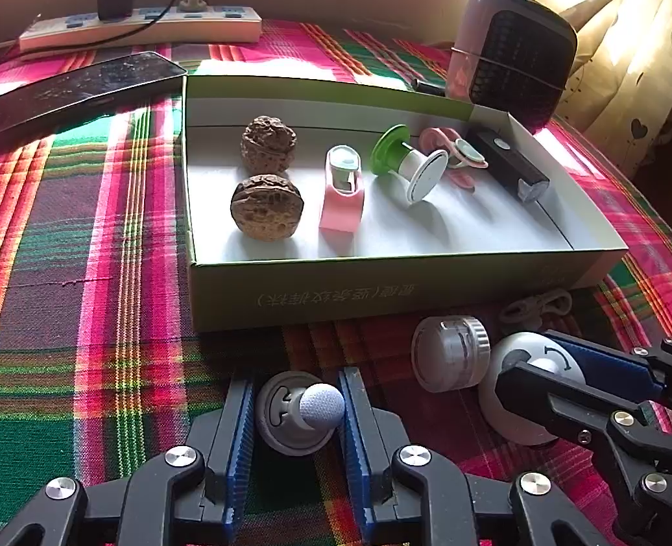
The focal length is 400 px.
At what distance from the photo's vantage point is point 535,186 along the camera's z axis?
239 millimetres

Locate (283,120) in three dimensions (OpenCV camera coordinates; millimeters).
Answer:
(-31, -94, 233)

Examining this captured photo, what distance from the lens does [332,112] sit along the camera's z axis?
23.9 centimetres

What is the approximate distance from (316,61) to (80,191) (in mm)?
273

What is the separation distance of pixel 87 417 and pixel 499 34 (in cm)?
37.1

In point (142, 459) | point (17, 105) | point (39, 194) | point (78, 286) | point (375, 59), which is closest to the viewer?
point (142, 459)

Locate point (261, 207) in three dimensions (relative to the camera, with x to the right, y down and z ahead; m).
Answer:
(-0.029, -0.026, 0.155)

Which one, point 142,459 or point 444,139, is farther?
point 444,139

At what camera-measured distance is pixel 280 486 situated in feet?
0.354

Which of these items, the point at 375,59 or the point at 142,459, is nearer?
the point at 142,459

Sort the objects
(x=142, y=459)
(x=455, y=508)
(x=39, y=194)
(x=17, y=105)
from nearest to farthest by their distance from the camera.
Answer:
(x=455, y=508) → (x=142, y=459) → (x=39, y=194) → (x=17, y=105)

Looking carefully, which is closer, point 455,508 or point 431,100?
point 455,508

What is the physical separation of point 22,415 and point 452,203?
9.19 inches

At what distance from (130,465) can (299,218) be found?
0.114 metres

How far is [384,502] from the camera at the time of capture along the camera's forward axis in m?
0.070

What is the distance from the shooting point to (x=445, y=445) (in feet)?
0.427

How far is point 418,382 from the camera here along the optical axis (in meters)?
0.144

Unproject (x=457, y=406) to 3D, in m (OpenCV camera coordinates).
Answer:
(0.047, 0.050, 0.142)

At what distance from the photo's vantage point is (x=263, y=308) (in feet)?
0.430

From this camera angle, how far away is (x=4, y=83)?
22.8cm

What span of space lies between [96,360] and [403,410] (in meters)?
0.109

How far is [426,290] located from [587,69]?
2.658 feet

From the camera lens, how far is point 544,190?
25.5 centimetres
